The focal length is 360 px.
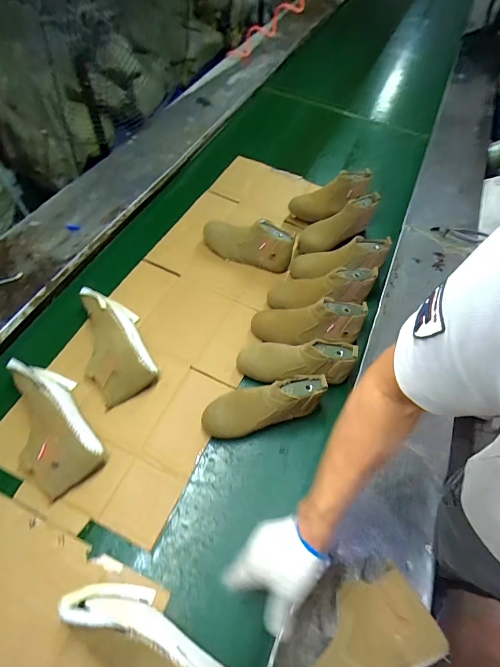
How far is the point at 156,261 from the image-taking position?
102.2 centimetres

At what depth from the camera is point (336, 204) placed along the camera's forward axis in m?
1.159

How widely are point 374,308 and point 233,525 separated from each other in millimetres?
619

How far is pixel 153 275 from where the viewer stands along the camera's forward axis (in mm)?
993

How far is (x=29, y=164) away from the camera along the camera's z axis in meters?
1.871

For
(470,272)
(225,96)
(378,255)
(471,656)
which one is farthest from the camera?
(225,96)

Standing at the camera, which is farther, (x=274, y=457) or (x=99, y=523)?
(x=274, y=457)

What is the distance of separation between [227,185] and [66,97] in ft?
3.487

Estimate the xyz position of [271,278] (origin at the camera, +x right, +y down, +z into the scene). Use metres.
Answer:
(0.059, -0.156, 1.009)

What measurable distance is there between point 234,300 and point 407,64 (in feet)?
6.548

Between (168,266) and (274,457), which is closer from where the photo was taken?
(274,457)

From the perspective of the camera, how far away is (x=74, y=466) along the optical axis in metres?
0.660

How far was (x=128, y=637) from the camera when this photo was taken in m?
0.512

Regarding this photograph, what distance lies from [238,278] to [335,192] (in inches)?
16.98

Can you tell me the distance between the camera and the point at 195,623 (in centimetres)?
59.5

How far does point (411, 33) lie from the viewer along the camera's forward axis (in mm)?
1993

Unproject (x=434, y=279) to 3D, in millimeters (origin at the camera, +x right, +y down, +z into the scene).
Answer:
(521, -152, 1007)

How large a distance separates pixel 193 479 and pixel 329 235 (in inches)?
31.25

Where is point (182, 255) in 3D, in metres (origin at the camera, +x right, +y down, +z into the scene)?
(-0.198, -0.228, 1.050)

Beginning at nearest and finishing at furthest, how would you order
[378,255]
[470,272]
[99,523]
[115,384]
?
[470,272]
[99,523]
[115,384]
[378,255]

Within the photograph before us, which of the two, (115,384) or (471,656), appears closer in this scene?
(115,384)

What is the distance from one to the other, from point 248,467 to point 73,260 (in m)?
0.694

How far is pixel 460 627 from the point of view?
1.189m
